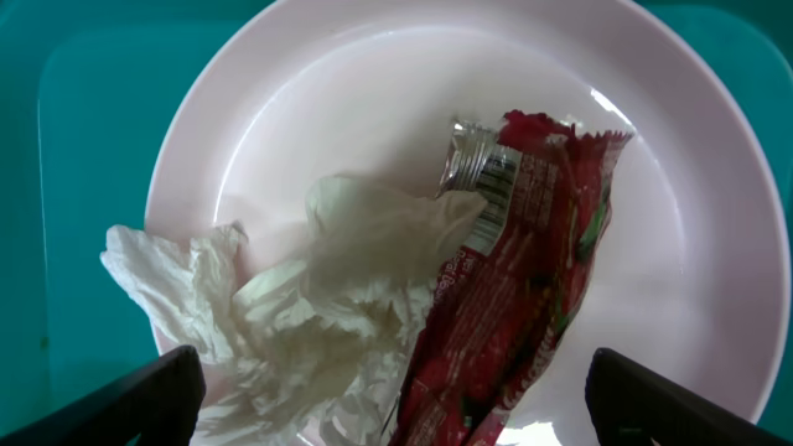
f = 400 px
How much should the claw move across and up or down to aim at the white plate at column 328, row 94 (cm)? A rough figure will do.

left: 2 centimetres; up: 5 centimetres

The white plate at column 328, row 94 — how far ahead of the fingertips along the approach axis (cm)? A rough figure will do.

about 7 centimetres

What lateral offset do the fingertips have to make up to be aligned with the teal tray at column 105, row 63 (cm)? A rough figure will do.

left: 12 centimetres

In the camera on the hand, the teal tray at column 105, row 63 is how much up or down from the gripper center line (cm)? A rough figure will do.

up: 6 centimetres

